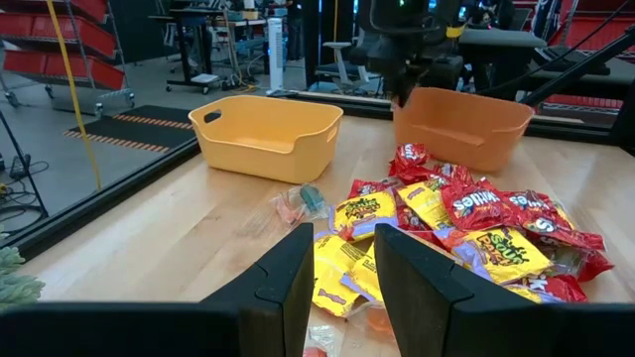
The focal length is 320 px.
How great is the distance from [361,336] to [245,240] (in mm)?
156

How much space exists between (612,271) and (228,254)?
1.223 ft

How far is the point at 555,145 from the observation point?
614 millimetres

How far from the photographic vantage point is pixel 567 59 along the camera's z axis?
1008 mm

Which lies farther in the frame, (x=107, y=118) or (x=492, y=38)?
(x=107, y=118)

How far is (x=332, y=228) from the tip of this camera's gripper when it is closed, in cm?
24.5

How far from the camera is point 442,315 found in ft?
0.208

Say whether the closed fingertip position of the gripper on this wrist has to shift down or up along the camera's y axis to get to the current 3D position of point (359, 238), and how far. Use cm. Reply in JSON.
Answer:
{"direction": "down", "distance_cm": 3.8}

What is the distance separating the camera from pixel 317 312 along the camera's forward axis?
256 mm

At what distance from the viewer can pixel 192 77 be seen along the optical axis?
442.1cm

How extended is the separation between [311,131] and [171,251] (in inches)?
11.51

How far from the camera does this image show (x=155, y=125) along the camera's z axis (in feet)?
10.496

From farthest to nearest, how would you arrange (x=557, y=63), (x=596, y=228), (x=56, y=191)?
(x=56, y=191) > (x=557, y=63) > (x=596, y=228)

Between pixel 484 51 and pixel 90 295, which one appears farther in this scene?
pixel 484 51

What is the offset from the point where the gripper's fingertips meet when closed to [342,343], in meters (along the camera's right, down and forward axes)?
(0.006, 0.099, 0.124)

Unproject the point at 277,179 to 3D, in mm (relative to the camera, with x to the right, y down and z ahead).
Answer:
(-60, -3, 452)

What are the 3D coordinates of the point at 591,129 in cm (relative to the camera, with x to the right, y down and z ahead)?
(57.1, -11.1, 66.8)

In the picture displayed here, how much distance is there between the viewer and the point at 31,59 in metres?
3.117

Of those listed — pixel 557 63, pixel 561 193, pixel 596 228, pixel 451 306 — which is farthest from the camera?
pixel 557 63

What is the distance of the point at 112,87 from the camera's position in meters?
3.377

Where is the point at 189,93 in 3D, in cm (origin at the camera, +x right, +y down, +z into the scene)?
(-173.9, -117.0, 424.1)

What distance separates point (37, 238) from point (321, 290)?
0.281 m

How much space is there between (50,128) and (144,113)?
834 mm

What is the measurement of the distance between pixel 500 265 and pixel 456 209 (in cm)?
6.9

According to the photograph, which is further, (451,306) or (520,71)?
(520,71)

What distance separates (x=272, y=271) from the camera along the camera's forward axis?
7.1 centimetres

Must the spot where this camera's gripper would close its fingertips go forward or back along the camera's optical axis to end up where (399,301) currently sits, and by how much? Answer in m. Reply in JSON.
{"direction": "back", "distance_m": 0.021}
